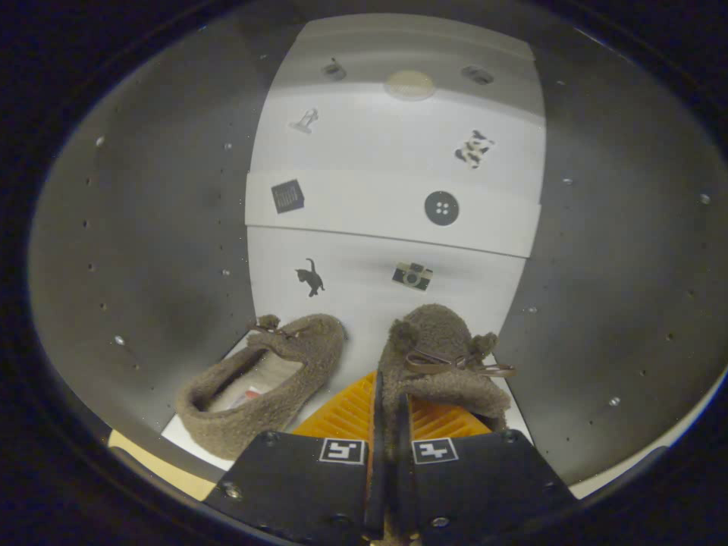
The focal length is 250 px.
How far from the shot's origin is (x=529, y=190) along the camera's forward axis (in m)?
0.227

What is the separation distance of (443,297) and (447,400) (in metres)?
0.203

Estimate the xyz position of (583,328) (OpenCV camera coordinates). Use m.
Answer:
(0.179, 0.051, 0.140)

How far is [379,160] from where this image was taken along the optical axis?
0.805 ft

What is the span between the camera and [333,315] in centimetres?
32.1

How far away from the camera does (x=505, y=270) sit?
0.867 ft

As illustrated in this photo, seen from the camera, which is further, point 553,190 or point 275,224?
point 275,224

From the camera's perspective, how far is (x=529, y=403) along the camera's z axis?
183 mm

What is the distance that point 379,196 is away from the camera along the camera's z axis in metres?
0.259

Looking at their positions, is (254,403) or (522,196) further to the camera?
(522,196)

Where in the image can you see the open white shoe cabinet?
(121, 249)

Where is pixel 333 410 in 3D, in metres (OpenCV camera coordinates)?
(-0.015, 0.071, 0.096)

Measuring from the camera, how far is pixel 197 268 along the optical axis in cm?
21.0

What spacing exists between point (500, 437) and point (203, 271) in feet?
0.908

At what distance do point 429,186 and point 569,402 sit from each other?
0.281 m

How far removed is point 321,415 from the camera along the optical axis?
3.52 inches

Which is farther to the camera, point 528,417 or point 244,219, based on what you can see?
point 244,219

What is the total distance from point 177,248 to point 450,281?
0.958ft
